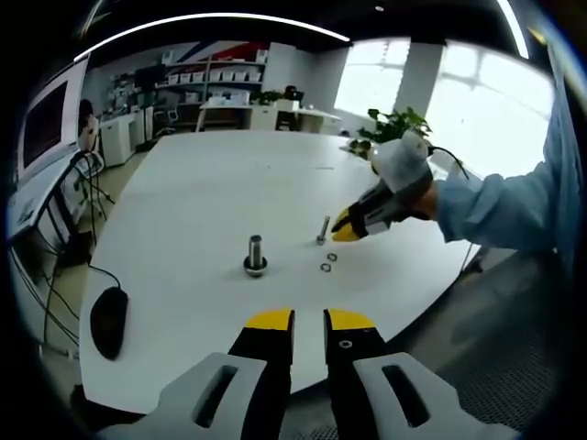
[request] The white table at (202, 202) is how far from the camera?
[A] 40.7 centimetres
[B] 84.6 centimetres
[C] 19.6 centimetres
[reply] A
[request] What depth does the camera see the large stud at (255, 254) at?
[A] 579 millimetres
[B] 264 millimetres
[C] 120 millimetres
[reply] B
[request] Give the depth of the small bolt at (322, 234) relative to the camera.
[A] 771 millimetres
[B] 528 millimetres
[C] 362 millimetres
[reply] C
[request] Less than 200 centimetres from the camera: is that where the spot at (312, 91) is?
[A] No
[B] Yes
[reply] A
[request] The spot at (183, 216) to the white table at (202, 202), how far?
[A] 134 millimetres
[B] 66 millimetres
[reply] B
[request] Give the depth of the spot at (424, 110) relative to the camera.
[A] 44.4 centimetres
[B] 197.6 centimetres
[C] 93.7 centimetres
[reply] B
